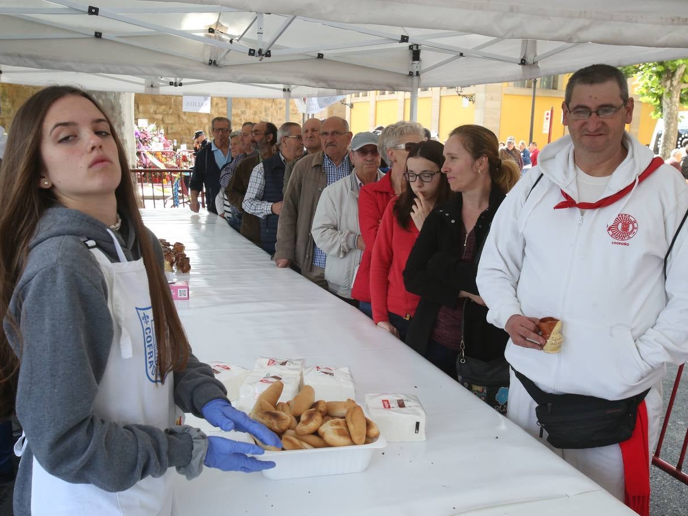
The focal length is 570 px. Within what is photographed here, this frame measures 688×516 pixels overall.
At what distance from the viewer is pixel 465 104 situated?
24.5 m

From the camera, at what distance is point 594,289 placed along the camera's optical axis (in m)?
1.54

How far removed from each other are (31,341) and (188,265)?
276 cm

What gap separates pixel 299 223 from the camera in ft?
12.2

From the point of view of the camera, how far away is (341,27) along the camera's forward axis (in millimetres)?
4122

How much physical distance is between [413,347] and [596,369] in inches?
34.7

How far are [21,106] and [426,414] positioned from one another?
1251 mm

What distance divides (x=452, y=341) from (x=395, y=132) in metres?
1.30

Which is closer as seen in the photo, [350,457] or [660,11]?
[350,457]

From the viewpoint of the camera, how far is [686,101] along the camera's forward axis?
49.1ft

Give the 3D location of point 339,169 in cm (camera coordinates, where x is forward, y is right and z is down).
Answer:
(380, -3, -59)

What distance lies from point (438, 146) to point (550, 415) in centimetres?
132

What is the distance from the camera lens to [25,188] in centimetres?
96

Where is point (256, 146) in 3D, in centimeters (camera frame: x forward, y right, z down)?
(544, -83, -106)

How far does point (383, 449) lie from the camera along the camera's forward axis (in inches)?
55.8

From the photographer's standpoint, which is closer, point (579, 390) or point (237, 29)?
point (579, 390)

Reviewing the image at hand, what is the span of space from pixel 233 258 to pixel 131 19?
1674mm

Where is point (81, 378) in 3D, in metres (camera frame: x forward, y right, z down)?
(0.86, -0.39, 0.18)

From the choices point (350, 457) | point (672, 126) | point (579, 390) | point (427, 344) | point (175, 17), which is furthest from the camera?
point (672, 126)

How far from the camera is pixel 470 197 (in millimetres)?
2312

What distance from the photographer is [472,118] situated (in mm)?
24824

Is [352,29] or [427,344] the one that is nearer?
[427,344]

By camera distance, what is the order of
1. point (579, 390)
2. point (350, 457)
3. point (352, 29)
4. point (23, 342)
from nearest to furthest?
point (23, 342), point (350, 457), point (579, 390), point (352, 29)
